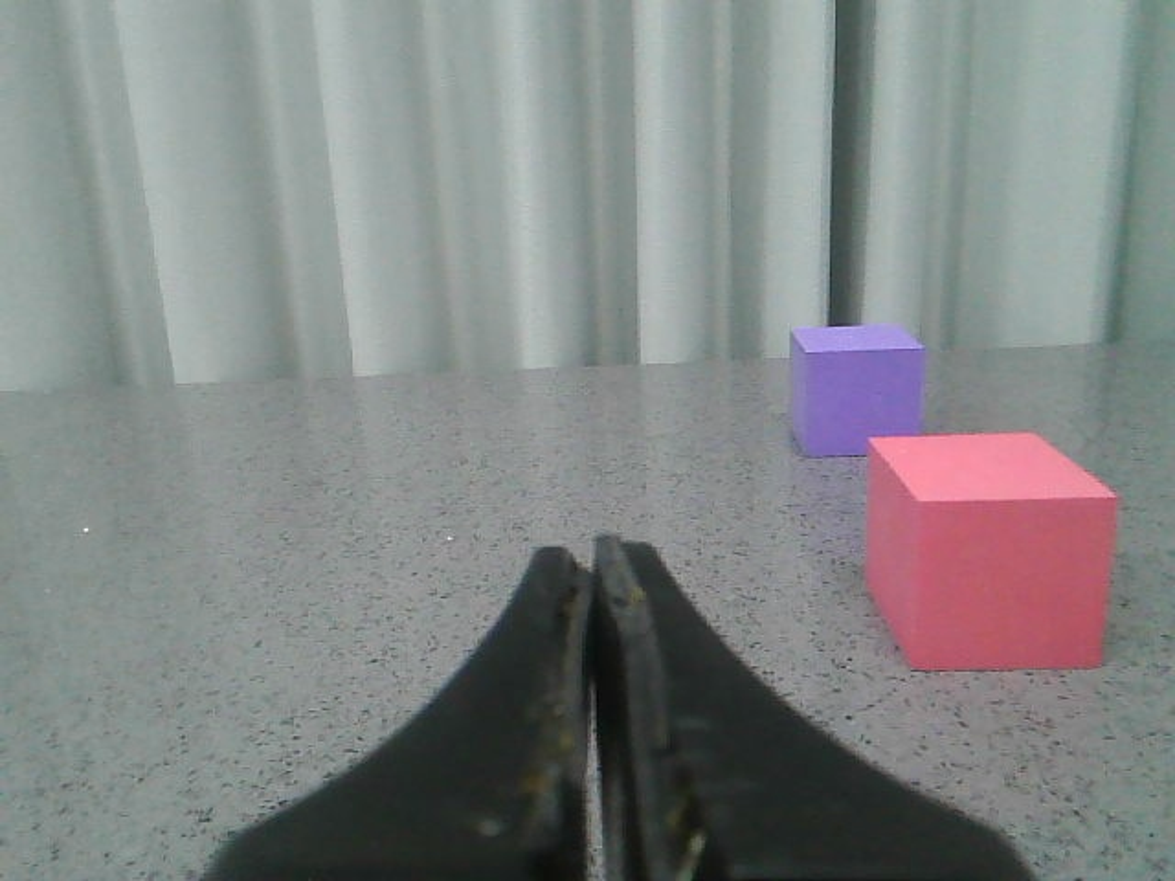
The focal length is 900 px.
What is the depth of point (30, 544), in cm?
43.5
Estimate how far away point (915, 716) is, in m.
0.275
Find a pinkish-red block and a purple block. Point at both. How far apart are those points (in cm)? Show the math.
Pinkish-red block: at (992, 547), depth: about 28.4 cm
Purple block: at (858, 386), depth: about 47.8 cm
Difference across the image: about 5.6 cm
Depth difference = 47.8 - 28.4 = 19.4 cm
Distance = sqrt(difference across the image^2 + depth difference^2) = sqrt(5.6^2 + 19.4^2) = 20.2 cm
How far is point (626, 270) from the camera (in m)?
0.727
